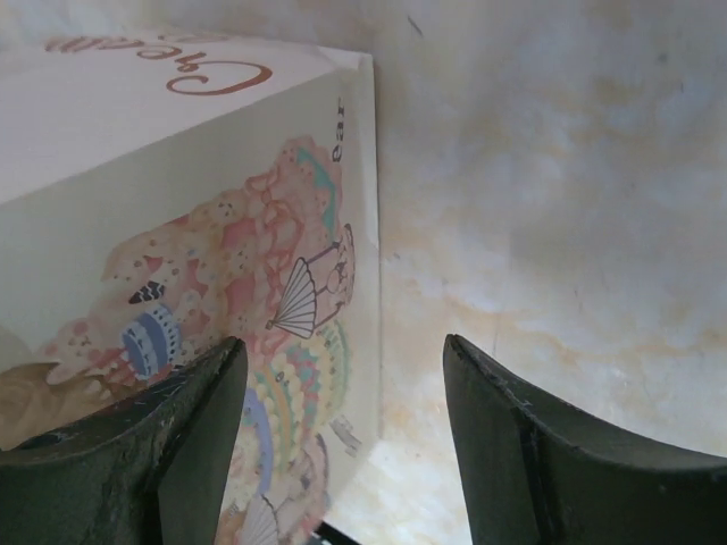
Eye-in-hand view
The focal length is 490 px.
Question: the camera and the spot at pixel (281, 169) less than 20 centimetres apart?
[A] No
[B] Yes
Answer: [B] Yes

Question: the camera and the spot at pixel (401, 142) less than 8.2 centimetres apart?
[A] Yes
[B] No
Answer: [B] No

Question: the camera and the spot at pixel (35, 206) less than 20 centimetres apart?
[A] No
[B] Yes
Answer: [B] Yes

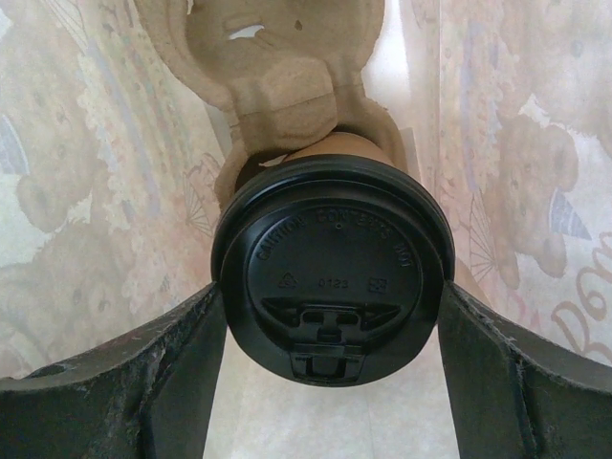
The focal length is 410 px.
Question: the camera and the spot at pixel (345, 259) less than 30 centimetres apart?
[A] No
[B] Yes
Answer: [B] Yes

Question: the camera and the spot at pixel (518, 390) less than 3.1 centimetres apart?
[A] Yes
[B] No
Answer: [B] No

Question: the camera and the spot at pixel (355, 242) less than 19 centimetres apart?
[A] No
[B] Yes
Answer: [B] Yes

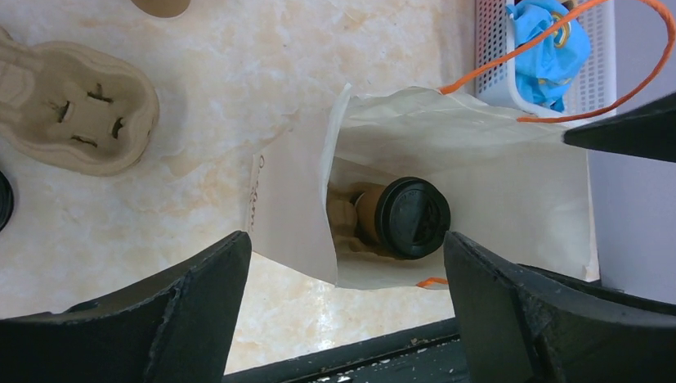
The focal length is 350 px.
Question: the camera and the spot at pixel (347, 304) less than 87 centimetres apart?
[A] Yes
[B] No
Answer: [A] Yes

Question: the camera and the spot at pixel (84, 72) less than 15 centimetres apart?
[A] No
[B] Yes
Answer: [A] No

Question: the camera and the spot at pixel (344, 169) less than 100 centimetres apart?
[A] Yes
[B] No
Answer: [A] Yes

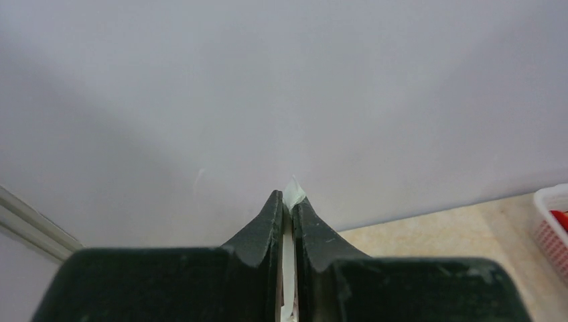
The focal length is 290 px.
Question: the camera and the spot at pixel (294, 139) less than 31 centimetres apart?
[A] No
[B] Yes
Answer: [A] No

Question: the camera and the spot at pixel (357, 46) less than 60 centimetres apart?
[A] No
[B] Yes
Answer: [B] Yes

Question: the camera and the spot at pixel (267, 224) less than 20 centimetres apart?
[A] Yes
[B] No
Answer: [A] Yes

